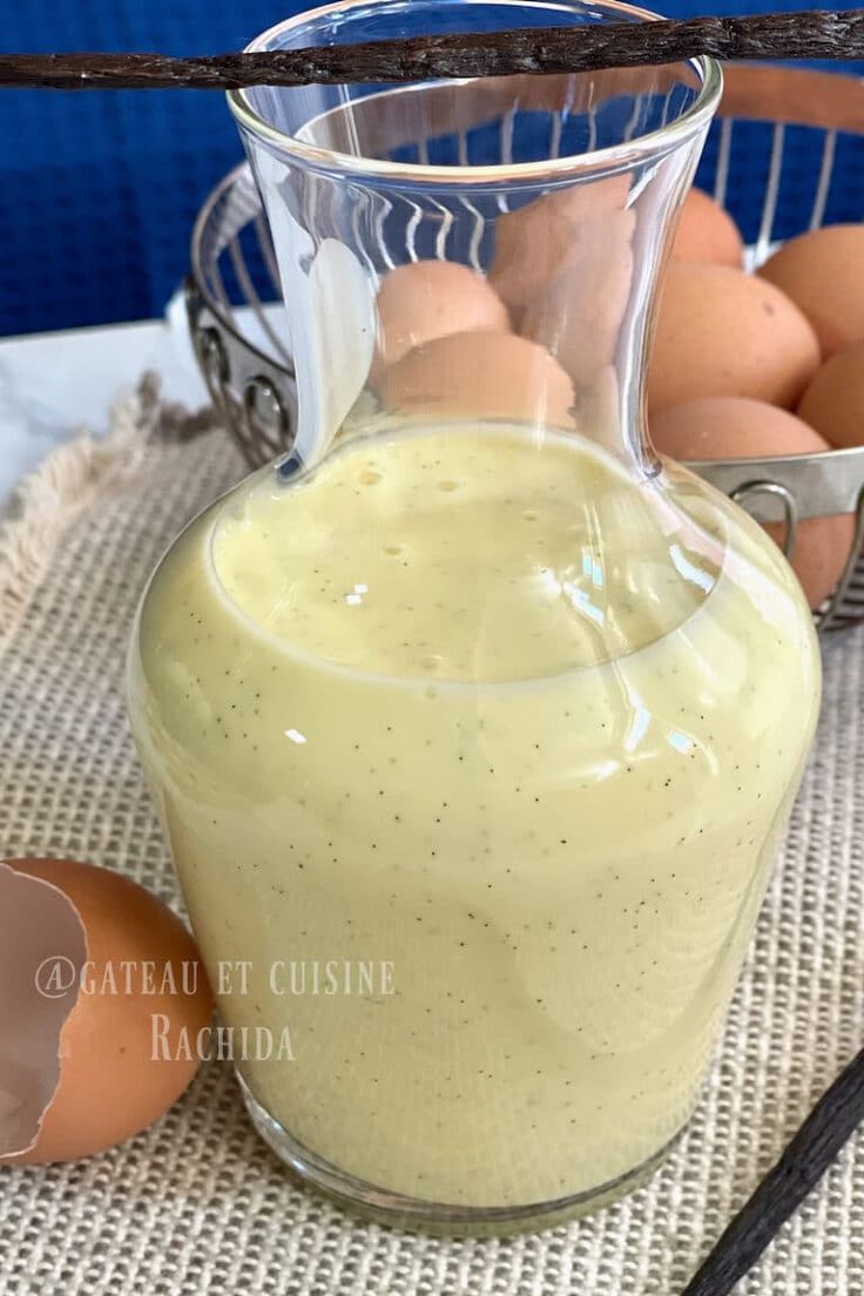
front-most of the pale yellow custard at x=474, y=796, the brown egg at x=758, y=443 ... pale yellow custard
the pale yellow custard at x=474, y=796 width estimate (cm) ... 9.8
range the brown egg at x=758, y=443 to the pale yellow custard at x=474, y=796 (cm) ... 16.3
